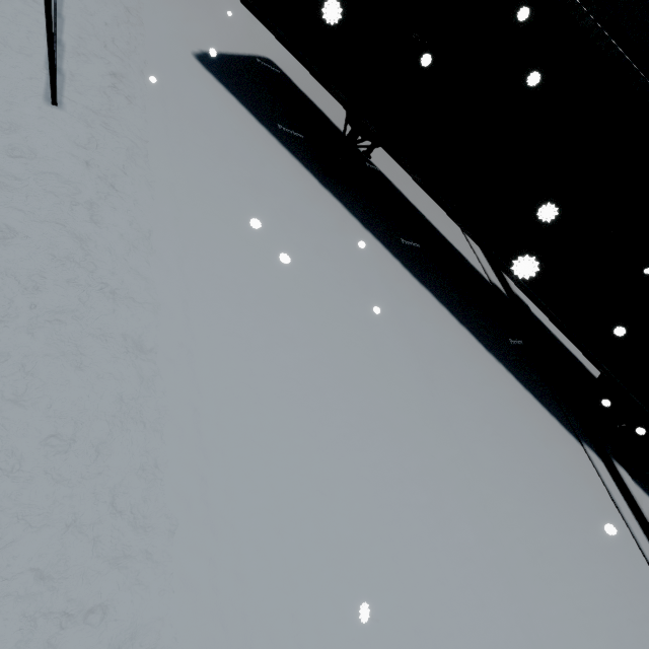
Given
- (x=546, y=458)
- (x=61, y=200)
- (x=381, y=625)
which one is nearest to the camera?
(x=381, y=625)

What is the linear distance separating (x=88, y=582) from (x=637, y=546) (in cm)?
929

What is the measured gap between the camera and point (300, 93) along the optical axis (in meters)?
8.34

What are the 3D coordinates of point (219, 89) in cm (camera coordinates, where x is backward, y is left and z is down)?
(-638, 206, -461)

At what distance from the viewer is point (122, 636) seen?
221cm

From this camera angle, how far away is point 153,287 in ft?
11.9

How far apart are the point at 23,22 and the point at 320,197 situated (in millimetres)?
4736

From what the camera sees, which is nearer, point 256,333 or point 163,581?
point 163,581

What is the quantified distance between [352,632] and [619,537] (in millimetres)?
6394

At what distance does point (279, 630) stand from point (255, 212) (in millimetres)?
5051

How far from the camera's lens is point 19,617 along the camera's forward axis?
6.57ft

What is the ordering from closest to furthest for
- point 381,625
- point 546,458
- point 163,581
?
point 163,581 → point 381,625 → point 546,458

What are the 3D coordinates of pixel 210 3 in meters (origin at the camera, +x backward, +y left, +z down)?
(-8.08, 2.84, -7.99)

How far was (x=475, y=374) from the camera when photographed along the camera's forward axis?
20.7 feet

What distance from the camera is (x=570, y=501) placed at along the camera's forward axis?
5.96 metres

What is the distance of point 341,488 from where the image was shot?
3.67m

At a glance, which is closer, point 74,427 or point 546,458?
point 74,427

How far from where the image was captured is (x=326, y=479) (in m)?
3.63

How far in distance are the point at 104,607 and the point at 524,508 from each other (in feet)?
18.5

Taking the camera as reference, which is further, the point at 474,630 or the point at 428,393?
the point at 428,393

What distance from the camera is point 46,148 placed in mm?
3631

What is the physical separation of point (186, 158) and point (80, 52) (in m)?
1.98

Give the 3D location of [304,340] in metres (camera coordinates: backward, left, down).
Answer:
(-4.43, 0.27, 0.21)
